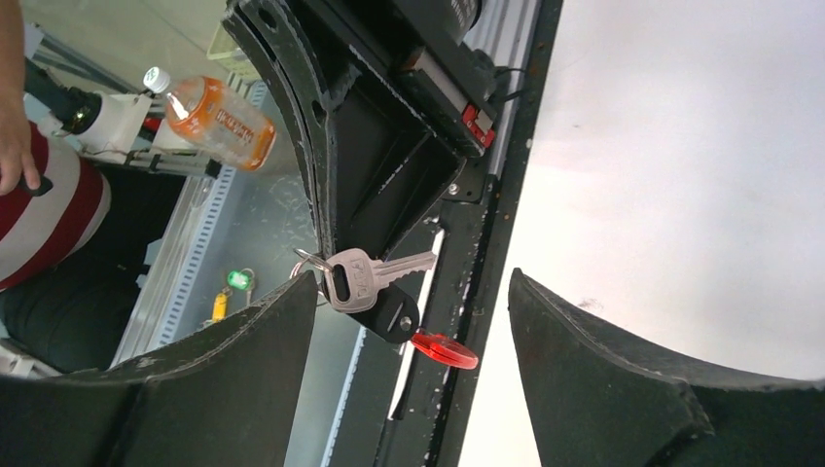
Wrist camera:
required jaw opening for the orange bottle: 0.100 m
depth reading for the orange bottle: 0.605 m
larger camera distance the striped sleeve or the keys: The striped sleeve
